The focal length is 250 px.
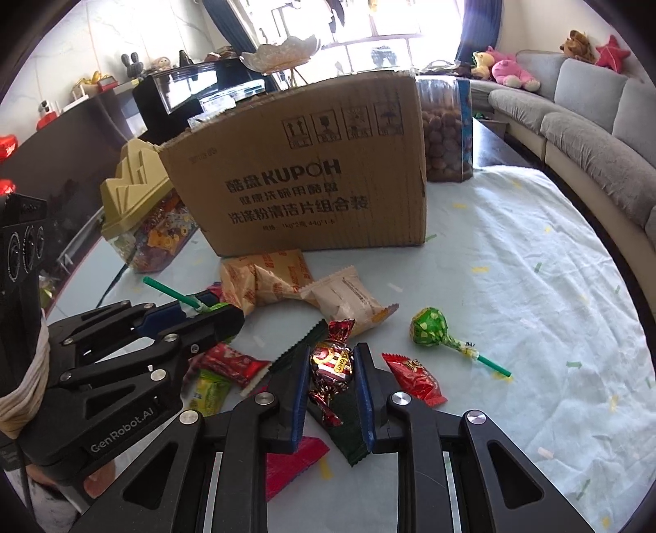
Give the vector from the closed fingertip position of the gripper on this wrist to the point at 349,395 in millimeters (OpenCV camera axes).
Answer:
(10, 30, 9)

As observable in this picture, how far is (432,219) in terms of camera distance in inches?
9.51

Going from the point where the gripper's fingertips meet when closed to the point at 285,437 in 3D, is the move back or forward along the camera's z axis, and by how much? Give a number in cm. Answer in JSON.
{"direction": "back", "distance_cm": 6.6}

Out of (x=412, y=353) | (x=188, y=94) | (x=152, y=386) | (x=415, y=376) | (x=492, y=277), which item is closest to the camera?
(x=152, y=386)

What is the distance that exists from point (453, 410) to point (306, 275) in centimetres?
15.5

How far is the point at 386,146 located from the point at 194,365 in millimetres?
219

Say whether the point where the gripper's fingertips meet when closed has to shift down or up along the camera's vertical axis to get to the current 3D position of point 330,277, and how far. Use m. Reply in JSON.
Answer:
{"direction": "up", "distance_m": 0.040}

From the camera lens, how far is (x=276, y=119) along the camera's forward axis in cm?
14.6

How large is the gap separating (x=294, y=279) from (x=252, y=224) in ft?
0.250

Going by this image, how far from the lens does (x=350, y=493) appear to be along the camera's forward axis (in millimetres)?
104

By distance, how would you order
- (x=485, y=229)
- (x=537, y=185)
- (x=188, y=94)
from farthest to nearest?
(x=188, y=94)
(x=537, y=185)
(x=485, y=229)

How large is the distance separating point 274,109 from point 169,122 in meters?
1.771

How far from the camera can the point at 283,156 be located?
0.170 m

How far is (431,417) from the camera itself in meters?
0.066

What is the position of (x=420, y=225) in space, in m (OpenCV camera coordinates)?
(0.075, -0.048, 0.201)

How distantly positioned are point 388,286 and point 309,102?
149mm

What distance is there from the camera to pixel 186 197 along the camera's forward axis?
0.213m

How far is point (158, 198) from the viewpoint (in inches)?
10.88

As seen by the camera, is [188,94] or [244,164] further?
[188,94]

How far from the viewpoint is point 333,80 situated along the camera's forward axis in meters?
0.121

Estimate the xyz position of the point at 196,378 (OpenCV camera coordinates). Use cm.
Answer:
(-11.0, 7.8, 17.5)

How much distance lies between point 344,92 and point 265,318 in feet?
0.592

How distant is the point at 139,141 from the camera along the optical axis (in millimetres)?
260

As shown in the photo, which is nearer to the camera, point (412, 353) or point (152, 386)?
point (152, 386)

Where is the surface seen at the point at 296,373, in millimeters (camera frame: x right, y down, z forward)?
(-13, 34, 90)

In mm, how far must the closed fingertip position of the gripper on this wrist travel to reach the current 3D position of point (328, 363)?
23

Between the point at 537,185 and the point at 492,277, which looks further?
the point at 537,185
